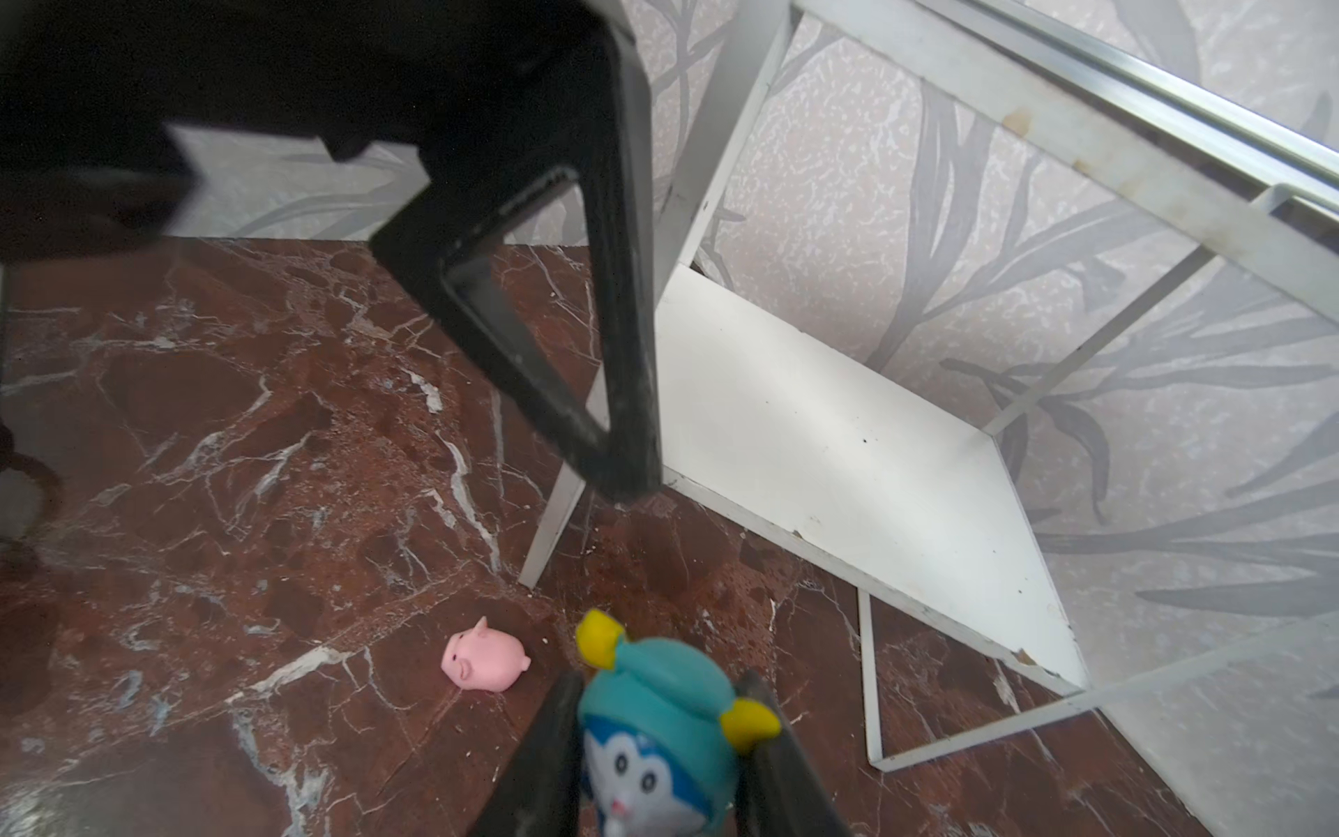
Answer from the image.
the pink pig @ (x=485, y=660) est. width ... 4.2 centimetres
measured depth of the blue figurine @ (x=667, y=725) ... 7.3 centimetres
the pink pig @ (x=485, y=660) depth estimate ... 27.6 centimetres
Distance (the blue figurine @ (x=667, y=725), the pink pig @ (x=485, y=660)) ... 24.2 centimetres
